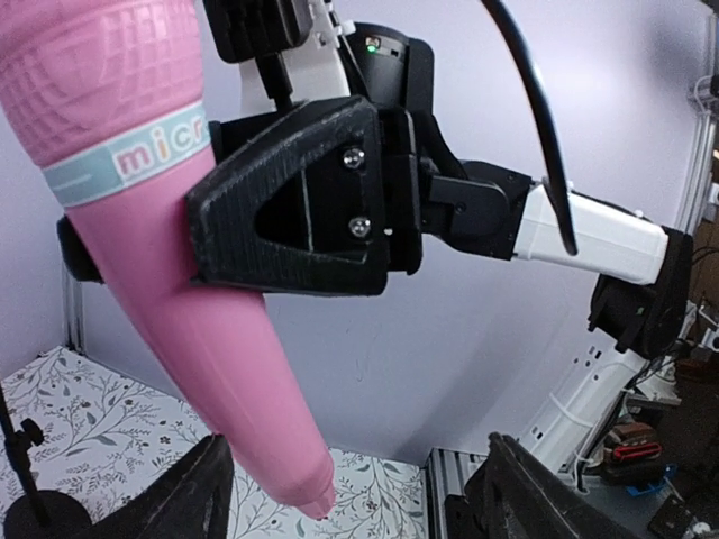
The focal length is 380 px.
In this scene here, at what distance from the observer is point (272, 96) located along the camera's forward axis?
0.458 feet

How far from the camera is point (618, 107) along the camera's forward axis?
1.488ft

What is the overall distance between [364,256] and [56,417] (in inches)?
23.18

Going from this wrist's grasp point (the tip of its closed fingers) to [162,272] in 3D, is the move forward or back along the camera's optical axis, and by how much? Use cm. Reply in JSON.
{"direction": "back", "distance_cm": 2.5}

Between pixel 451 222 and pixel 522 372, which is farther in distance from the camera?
pixel 522 372

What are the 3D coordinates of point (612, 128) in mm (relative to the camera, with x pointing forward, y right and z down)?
(464, 387, -205)

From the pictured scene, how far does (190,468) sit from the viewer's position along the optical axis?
2.83 inches

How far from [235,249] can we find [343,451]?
57.3 centimetres

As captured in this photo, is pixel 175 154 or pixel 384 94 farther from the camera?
pixel 384 94

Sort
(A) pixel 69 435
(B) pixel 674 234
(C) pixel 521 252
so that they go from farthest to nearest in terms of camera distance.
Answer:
1. (A) pixel 69 435
2. (B) pixel 674 234
3. (C) pixel 521 252

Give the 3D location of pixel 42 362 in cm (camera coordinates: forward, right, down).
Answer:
(51.3, -56.3, 17.6)

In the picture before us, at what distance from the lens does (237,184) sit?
0.242 feet

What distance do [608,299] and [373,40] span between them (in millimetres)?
317

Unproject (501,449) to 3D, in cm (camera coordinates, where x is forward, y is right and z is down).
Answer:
(8.3, 3.6, 4.6)

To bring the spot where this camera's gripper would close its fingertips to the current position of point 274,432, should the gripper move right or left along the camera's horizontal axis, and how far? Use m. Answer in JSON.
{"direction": "left", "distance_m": 0.025}

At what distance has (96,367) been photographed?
0.565 meters

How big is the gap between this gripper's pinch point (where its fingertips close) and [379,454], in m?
0.612

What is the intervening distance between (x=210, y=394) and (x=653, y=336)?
0.365 m

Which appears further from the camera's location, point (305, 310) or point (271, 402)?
point (305, 310)

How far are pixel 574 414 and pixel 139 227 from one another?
0.402m

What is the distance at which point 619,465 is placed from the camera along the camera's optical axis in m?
0.561

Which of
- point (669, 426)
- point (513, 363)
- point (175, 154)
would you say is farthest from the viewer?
point (669, 426)

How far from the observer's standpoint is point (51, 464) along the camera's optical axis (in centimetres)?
34.2

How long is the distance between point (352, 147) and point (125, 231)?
7.2cm

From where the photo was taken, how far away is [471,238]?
218 millimetres

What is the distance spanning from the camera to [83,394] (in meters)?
0.490

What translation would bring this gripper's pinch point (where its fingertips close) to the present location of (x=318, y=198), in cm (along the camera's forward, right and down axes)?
(2.1, -1.2, -7.2)
